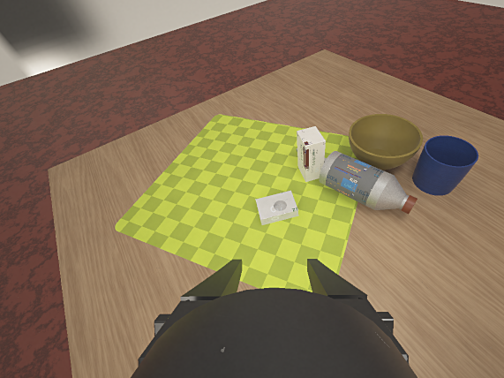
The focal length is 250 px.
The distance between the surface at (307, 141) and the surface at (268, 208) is 142mm.
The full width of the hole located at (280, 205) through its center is 25mm.
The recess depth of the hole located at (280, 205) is 11mm.
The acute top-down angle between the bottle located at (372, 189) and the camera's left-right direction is 43°.
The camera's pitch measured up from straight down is 42°.
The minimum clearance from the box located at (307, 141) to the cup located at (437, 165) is 173mm.
